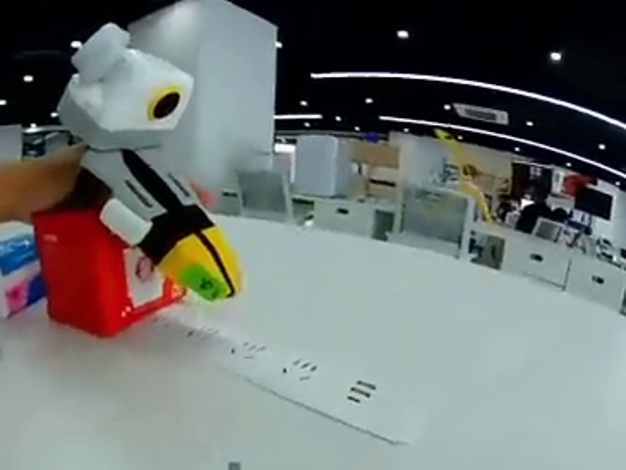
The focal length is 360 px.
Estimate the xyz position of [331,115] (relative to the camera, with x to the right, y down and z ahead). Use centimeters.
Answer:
(36.3, -191.9, 560.9)

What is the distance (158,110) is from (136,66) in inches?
1.37

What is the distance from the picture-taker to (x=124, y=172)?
0.689ft

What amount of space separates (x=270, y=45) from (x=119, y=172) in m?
3.798

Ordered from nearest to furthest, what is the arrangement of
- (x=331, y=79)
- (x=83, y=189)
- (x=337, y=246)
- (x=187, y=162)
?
1. (x=83, y=189)
2. (x=337, y=246)
3. (x=187, y=162)
4. (x=331, y=79)

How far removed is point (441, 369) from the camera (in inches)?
9.73

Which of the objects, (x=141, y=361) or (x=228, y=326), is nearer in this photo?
(x=141, y=361)

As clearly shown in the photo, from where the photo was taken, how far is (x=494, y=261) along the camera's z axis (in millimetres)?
1955

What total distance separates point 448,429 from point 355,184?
2.346 metres

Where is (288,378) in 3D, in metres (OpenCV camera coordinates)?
(-0.013, 0.088, 0.211)

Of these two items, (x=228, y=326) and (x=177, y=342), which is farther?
(x=228, y=326)

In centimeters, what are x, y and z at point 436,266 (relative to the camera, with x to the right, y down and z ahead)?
(21.7, 4.6, 61.1)

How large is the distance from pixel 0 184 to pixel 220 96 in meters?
2.987

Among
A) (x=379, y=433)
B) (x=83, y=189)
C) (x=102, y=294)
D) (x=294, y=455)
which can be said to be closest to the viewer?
(x=294, y=455)

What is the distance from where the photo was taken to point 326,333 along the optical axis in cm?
28.4

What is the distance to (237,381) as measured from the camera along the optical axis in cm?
20.1

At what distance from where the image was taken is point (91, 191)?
7.87 inches

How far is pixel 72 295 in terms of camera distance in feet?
0.758

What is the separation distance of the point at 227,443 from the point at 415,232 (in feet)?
6.379

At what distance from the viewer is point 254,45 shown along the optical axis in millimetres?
3235

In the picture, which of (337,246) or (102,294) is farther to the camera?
(337,246)

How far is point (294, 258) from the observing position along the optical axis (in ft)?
1.755

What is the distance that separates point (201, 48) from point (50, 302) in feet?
9.783
